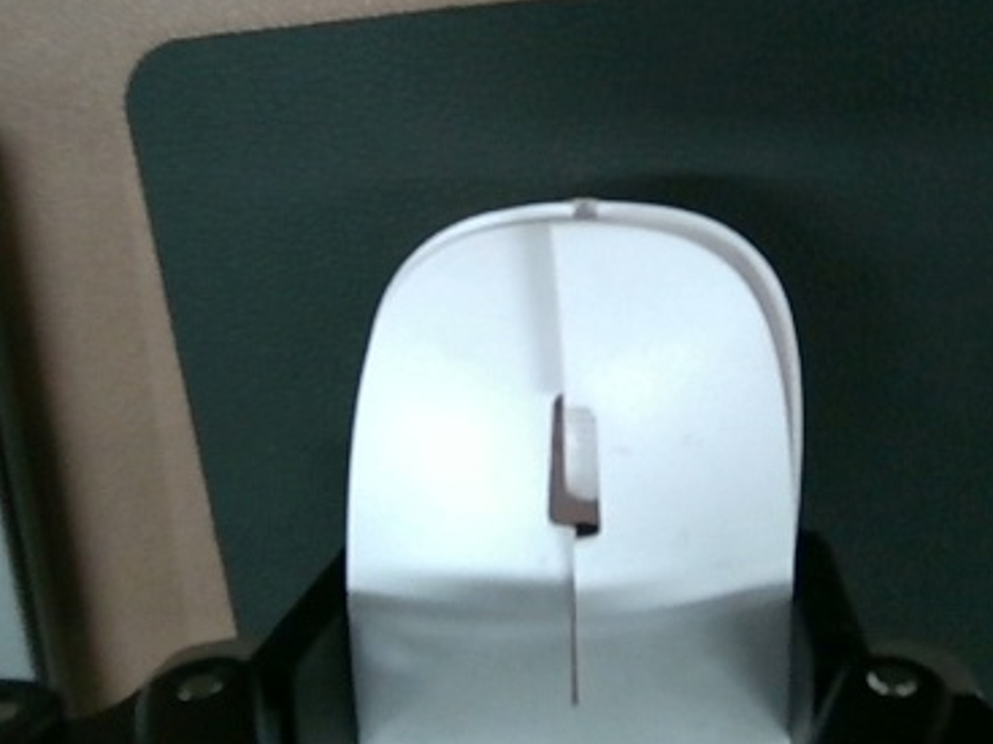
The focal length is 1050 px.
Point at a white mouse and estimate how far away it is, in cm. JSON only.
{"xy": [577, 434], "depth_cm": 13.3}
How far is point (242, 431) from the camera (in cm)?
17.8
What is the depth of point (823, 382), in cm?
17.2
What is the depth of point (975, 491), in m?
0.18
